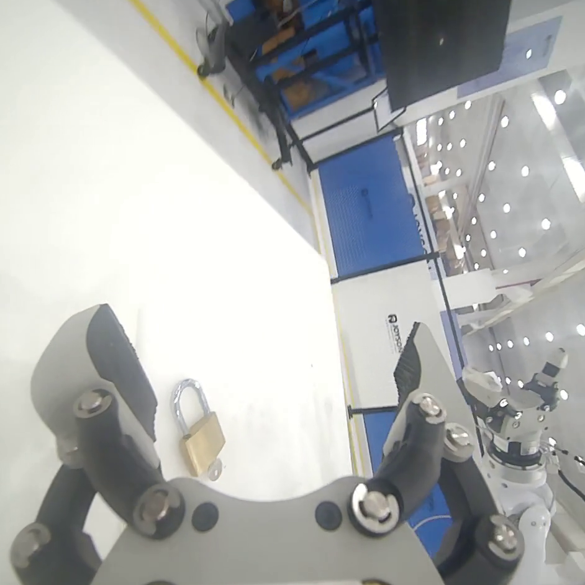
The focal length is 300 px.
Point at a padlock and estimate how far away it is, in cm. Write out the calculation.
Pixel: (204, 439)
Opposite edges: (189, 379), (210, 478)
Apparent span = √((210 − 189)² + (478 − 379)²) = 101 px
Actual span ≈ 9.3 cm
Depth = focal length × actual span ÷ apparent span = 300 × 9.3 ÷ 101 = 27.6 cm
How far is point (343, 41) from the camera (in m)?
2.152
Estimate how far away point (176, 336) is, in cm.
26.7
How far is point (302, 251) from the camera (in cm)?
64.4
